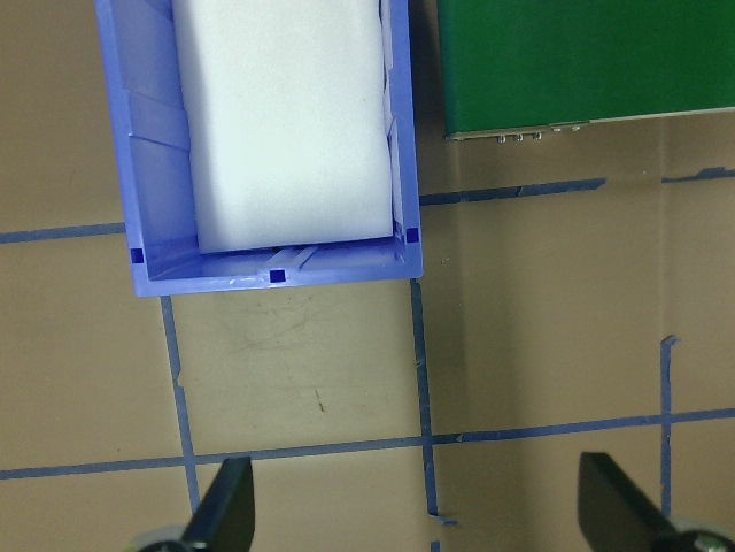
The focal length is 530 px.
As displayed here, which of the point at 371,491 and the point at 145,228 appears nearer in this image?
the point at 145,228

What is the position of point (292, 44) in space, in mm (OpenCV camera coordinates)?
(-73, -212, 486)

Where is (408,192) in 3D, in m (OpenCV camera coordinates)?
(0.029, -0.067, 0.422)

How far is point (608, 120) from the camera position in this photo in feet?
1.51

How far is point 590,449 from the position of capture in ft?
1.97

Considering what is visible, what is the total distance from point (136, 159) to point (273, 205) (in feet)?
0.44

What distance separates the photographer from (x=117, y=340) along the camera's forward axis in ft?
1.94

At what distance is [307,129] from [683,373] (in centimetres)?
48.0

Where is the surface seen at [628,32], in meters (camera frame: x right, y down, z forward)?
(0.215, -0.204, 0.445)

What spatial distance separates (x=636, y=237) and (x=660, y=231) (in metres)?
0.03

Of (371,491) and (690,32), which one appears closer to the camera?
(690,32)

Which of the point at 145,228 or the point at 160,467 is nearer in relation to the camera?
the point at 145,228

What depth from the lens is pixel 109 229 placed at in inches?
22.47

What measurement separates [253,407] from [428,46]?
0.43m

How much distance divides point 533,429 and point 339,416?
21.9 cm

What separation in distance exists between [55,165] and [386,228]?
35.8 cm

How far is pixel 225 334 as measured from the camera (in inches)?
23.09

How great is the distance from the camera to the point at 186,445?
0.61 m

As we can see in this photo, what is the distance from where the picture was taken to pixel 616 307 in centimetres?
57.4

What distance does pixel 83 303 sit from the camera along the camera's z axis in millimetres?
583

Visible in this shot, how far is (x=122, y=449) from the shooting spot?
0.61 metres
